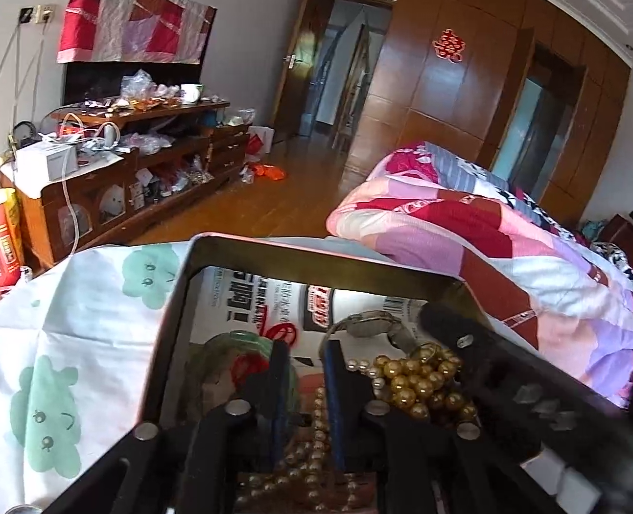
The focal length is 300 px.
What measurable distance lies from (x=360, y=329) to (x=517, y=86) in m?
2.844

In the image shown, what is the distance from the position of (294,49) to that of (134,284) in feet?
10.113

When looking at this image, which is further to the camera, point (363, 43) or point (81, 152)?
point (363, 43)

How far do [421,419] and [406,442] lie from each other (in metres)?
0.088

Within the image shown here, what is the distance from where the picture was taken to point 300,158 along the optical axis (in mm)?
2793

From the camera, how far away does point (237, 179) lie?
193.2 centimetres

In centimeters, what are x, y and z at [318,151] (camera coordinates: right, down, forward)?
(2.9, -117.4, 322.9)

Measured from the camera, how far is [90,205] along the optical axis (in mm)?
826

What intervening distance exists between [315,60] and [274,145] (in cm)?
127.4

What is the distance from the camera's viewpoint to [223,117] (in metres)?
1.488

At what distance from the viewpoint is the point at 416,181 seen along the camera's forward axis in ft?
2.918

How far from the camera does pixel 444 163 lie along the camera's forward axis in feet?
3.594

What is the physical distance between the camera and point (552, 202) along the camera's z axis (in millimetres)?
2173

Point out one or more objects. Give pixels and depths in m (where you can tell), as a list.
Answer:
- silver watch [374,323]: 0.189 m
- gold bead strand [423,382]
- metal tin [300,250]: 0.191 m
- green bangle [232,343]
- sheet [31,350]
- small pearl strand [315,448]

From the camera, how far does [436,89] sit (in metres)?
2.286

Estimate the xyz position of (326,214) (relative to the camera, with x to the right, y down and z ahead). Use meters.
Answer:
(0.063, -0.273, 1.912)

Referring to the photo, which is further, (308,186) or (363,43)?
(363,43)

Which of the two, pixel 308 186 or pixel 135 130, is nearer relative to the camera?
pixel 135 130
